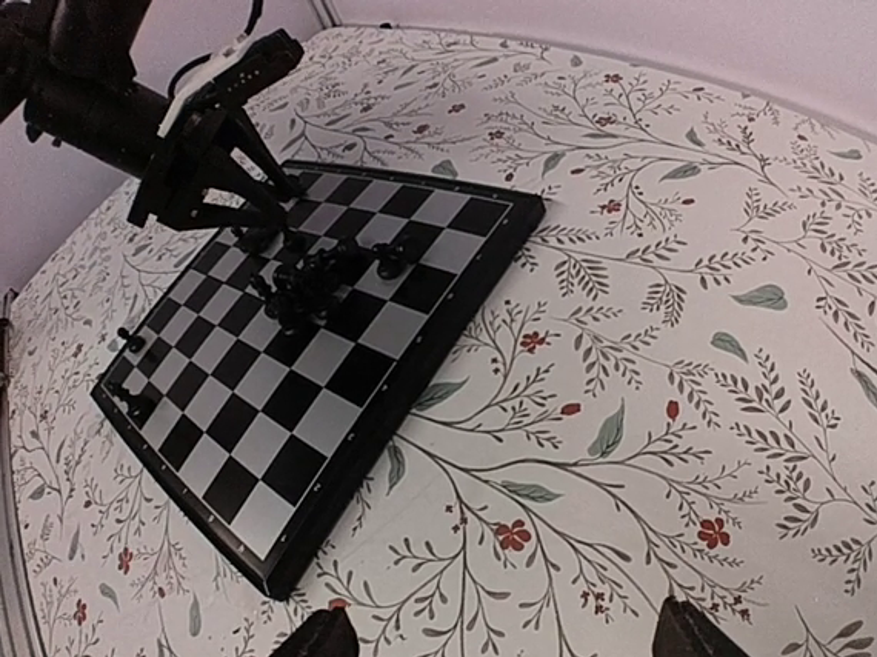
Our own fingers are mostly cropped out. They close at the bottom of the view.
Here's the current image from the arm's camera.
Prompt: How much space is there between your fingertips and the chessboard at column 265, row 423?
Response: 23.2 cm

Prompt: Sideways, where's the black pawn at column 131, row 342 compared to the fingertips?
Response: left by 29.8 cm

Prompt: would 50 cm of forward travel leave the gripper short of the black pawn at column 131, row 342
Return a boolean.
Response: false

